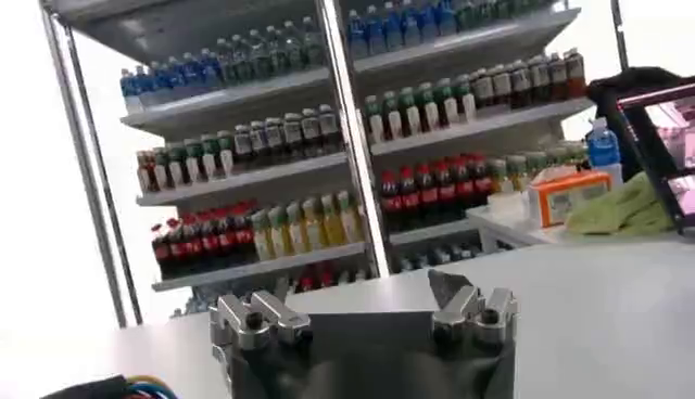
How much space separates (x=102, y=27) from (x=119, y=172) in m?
0.949

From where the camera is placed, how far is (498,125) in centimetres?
137.1

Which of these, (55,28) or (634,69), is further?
(55,28)

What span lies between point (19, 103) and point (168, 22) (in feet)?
4.513

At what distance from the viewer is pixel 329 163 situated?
4.703ft

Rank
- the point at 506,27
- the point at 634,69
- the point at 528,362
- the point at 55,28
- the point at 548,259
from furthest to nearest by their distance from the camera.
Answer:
the point at 55,28, the point at 506,27, the point at 634,69, the point at 548,259, the point at 528,362

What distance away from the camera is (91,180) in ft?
6.939

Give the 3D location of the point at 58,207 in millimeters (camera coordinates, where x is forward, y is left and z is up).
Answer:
(2169, 1791, -8)

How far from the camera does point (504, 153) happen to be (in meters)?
1.688

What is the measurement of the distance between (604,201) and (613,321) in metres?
0.364

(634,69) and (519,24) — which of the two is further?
(519,24)

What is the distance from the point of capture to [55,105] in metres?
2.126

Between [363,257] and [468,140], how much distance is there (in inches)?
28.91

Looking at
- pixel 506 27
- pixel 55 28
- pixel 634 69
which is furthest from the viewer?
pixel 55 28

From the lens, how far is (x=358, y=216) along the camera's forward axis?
1.422m

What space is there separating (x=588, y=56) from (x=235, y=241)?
1947 mm

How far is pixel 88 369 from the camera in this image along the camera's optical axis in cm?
51.1

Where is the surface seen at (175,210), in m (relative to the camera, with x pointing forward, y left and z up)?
(1.845, 0.908, -0.023)

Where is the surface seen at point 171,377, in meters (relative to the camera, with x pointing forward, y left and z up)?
(0.430, 0.218, -0.207)

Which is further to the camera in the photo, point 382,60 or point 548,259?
point 382,60

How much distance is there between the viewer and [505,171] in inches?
53.99

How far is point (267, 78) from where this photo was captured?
4.906 ft

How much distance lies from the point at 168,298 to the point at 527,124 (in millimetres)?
2211
